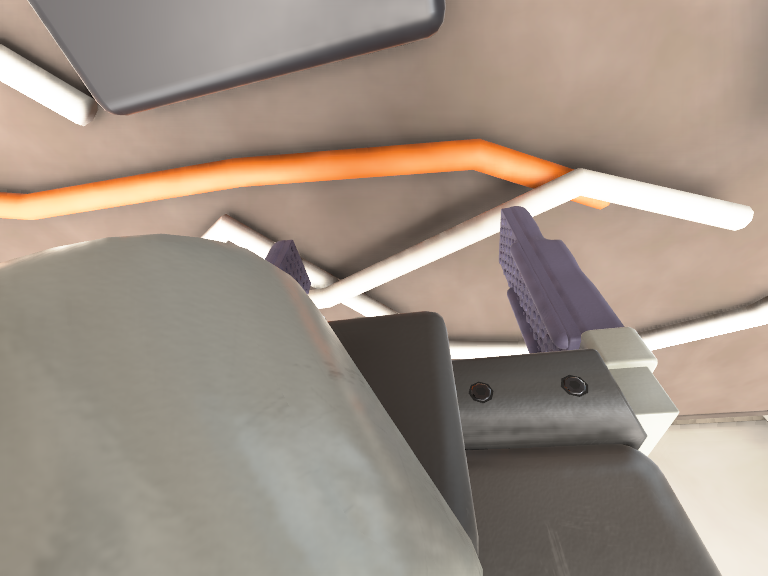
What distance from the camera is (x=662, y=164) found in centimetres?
18.3

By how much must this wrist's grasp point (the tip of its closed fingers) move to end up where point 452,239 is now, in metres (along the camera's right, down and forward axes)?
(0.033, -0.009, 0.030)

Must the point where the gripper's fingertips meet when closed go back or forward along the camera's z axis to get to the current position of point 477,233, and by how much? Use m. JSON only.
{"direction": "forward", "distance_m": 0.025}

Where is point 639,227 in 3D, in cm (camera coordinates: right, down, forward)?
(16.2, -3.8, 20.8)

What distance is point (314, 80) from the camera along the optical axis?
0.162 meters

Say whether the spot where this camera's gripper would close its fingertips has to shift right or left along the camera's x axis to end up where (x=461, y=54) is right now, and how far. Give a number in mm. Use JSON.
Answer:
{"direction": "right", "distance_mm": 30}

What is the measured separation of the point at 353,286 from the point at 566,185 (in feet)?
0.430

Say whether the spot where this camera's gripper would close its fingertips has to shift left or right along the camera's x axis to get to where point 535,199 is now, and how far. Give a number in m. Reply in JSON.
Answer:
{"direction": "right", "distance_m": 0.073}

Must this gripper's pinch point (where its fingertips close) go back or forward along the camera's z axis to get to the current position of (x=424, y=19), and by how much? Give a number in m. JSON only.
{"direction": "back", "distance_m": 0.033}

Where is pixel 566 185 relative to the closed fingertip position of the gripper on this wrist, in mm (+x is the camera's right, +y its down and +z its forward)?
(86, -33, 8)

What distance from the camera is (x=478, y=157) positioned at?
0.169m

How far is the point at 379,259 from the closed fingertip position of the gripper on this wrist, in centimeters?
7.4

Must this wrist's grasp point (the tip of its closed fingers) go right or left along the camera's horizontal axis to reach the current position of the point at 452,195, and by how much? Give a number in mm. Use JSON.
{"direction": "right", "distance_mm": 35}

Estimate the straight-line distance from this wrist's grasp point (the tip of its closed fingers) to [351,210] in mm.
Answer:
64

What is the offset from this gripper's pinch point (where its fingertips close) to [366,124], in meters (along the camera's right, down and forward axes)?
(-0.016, -0.069, 0.017)

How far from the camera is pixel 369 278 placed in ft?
0.678

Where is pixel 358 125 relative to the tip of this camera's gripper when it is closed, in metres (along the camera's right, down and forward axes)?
(-0.020, -0.068, 0.018)

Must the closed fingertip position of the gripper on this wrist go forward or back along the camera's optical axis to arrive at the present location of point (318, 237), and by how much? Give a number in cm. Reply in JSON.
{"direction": "forward", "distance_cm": 6.3}
